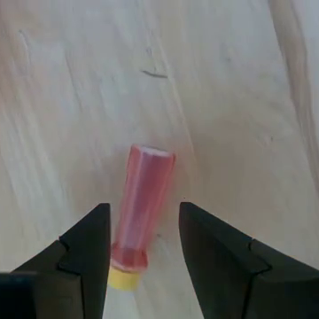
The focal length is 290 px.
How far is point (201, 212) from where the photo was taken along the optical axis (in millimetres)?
97

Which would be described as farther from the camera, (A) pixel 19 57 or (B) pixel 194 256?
(A) pixel 19 57

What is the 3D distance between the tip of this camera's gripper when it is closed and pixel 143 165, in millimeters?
23

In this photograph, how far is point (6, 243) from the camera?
0.464 feet

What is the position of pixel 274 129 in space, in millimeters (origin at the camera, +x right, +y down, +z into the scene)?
(51, -14, 138)

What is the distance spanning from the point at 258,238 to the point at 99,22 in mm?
126

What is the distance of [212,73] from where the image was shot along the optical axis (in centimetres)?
13.6

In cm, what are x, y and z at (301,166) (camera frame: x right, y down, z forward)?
(6.3, 0.3, 13.9)

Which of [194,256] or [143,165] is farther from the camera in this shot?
[143,165]

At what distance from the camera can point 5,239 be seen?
0.14 m

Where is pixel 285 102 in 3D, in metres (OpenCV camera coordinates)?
(0.055, -0.025, 0.137)

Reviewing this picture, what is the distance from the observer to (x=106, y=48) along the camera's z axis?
134 millimetres

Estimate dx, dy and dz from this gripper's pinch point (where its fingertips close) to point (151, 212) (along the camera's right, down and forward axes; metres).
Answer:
(0.002, 0.003, 0.018)

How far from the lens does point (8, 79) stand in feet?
0.44

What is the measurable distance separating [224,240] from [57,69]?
110mm

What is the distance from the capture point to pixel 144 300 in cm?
14.4

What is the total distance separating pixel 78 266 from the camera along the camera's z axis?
0.06 meters

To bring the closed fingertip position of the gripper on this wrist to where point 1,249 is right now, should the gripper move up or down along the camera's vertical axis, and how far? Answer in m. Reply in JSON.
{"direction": "down", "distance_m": 0.028}

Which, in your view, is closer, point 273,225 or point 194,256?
point 194,256

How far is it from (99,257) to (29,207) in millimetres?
82

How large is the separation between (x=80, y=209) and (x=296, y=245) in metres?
0.10

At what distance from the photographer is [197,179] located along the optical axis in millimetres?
139

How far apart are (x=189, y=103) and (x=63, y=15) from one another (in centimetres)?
7.4

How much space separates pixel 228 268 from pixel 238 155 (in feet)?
0.25

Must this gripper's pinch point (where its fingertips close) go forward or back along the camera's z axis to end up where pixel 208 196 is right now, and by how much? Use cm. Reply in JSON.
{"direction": "forward", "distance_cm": 3.0}
